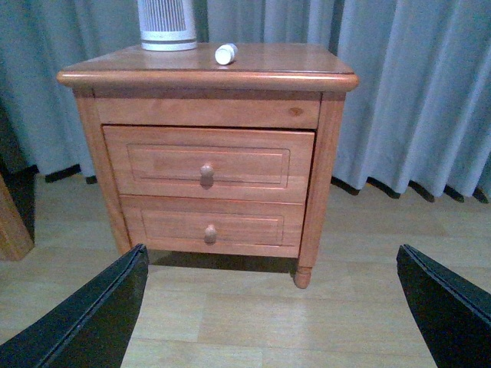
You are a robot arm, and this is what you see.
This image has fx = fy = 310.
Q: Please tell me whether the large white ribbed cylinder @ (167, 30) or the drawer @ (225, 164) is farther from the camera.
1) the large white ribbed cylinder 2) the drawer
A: 1)
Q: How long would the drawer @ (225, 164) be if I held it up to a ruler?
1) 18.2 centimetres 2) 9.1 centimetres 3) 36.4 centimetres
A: 3)
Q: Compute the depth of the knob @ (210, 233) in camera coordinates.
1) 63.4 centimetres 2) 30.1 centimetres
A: 1)
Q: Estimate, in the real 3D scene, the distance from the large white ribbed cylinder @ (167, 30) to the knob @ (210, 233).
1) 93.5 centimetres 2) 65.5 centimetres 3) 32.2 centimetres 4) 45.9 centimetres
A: 4)
